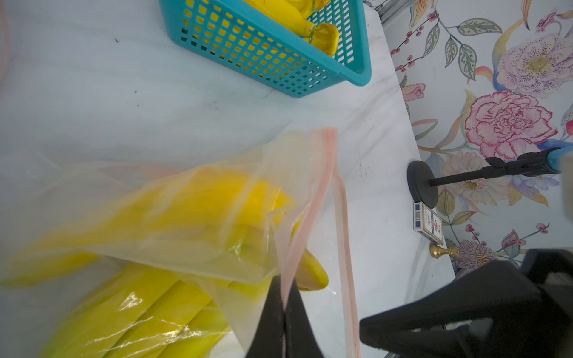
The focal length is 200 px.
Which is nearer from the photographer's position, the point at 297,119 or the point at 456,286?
the point at 456,286

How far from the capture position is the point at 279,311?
0.072 m

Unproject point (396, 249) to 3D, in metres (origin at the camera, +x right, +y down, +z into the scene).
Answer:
(0.213, 0.133, 0.379)

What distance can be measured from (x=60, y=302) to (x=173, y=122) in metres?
0.158

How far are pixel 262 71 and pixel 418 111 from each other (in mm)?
550

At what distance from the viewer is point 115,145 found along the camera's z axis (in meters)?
0.179

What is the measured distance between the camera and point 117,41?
0.650 feet

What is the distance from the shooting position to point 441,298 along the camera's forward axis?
0.325ft

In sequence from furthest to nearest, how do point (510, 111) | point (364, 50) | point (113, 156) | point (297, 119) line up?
point (510, 111) > point (297, 119) > point (364, 50) > point (113, 156)

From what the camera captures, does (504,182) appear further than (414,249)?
Yes

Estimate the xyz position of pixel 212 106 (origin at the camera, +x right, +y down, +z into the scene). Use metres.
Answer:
(-0.084, -0.075, 0.239)

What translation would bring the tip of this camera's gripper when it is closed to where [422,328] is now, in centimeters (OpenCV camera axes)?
(6.7, 2.0, 0.2)

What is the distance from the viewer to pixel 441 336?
0.095 meters

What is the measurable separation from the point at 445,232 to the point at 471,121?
284 mm

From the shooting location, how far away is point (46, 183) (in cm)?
15.2

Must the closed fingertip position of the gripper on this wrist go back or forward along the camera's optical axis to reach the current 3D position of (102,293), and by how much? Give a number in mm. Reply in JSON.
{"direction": "forward", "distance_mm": 50}

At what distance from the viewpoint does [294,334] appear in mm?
63

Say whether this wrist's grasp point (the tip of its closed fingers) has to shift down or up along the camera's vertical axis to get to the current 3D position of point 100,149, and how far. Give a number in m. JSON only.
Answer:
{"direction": "up", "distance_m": 0.070}

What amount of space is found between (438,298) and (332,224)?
0.205 meters

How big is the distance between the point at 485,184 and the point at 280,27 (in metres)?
0.608

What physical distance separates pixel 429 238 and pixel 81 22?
2.064ft

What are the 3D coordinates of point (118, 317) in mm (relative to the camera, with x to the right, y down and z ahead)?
(-117, 94, 142)

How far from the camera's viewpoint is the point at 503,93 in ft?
1.505

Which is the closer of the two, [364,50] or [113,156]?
[113,156]

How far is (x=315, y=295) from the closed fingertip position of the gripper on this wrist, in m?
0.195

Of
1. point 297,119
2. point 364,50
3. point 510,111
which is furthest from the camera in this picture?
point 510,111

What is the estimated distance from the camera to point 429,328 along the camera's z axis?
0.097 m
